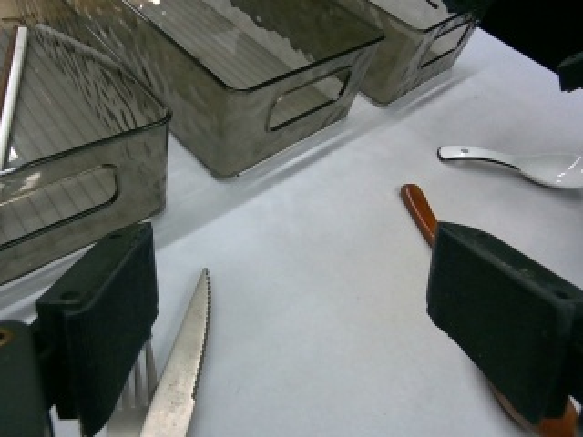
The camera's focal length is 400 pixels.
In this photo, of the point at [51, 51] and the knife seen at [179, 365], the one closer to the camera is the knife seen at [179, 365].
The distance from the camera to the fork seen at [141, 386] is 184 millimeters.
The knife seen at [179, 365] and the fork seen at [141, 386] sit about 20 millimeters from each other.
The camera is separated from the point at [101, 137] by 274 millimeters.
